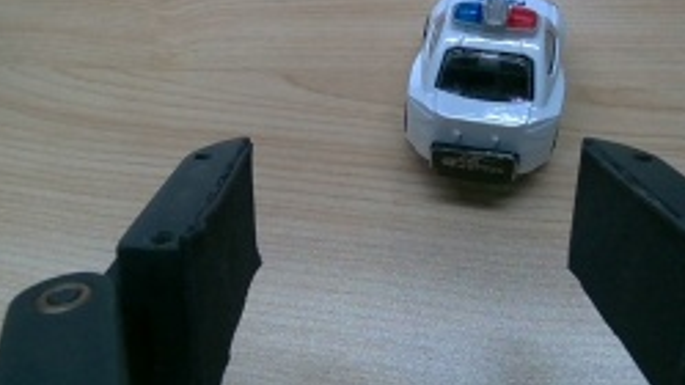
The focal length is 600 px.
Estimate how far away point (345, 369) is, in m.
0.142
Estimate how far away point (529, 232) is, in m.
0.156
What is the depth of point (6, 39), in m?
0.219
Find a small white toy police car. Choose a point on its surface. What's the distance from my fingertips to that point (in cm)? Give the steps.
Where the fingertips would meet: at (409, 182), depth ≈ 11.2 cm
Small white toy police car: at (485, 81), depth ≈ 15.2 cm
Ahead = object depth - fingertip depth = 15.2 - 11.2 = 4.0 cm
Right of the fingertips ≈ 2.3 cm
Down from the fingertips ≈ -2.3 cm
Straight-line distance = √(ahead² + right² + down²) = √(4.0² + 2.3² + (-2.3)²) = 5.2 cm
